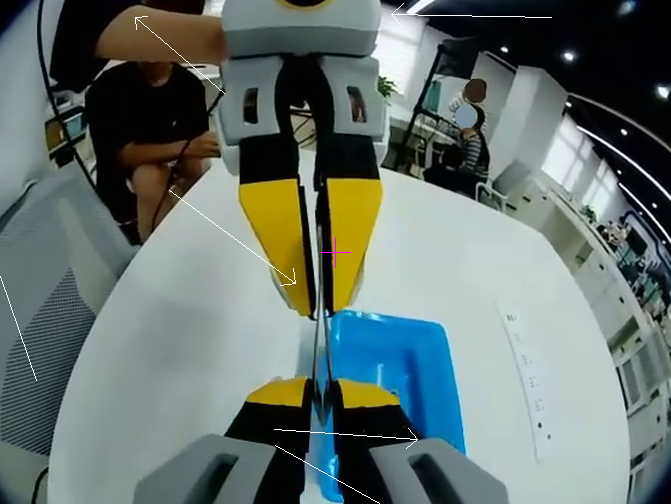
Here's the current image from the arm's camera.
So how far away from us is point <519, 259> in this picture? 53.9 cm
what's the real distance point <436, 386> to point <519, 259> 52.2 cm
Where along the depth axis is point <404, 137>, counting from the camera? 174.0 cm
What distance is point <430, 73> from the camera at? 139.1 cm
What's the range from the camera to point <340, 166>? 8.9 cm
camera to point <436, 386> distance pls 20.9 cm
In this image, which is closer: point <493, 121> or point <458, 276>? Point <458, 276>
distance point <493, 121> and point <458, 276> 460.2 cm
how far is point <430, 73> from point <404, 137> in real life 57.1 cm
